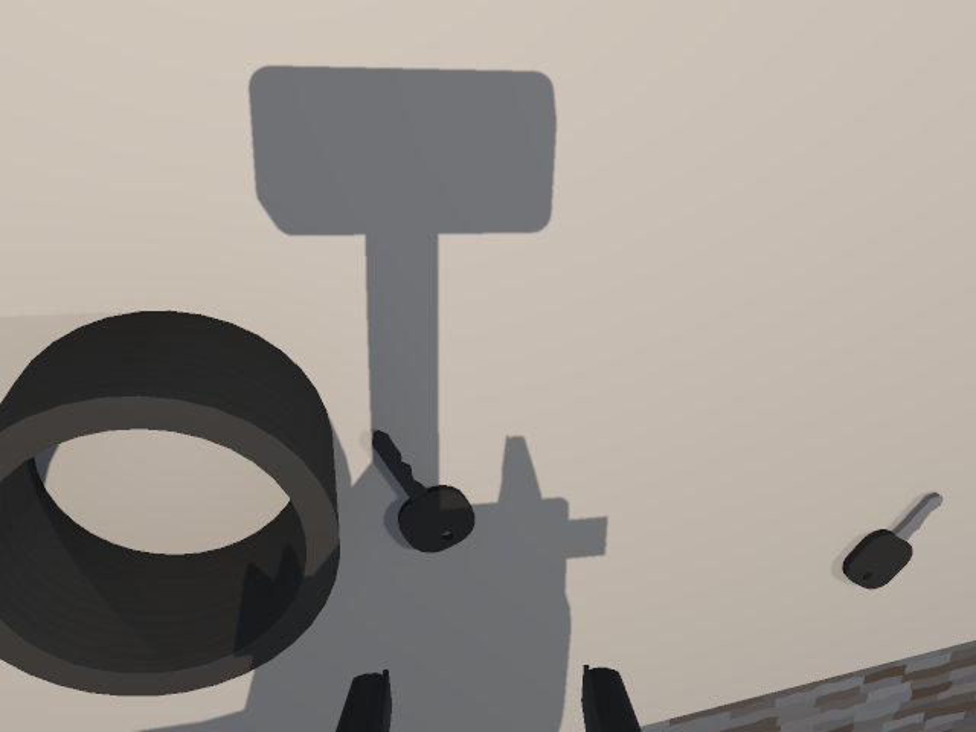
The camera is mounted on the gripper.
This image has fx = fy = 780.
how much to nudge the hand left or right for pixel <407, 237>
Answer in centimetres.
Left 2.0 cm.
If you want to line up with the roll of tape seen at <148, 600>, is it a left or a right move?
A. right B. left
B.
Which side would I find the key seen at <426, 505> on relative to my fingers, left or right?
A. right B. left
B.
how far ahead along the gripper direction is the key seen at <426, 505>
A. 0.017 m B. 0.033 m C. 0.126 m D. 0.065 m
C.
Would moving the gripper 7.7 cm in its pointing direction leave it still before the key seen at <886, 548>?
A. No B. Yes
B.
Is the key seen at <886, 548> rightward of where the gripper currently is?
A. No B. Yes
B.
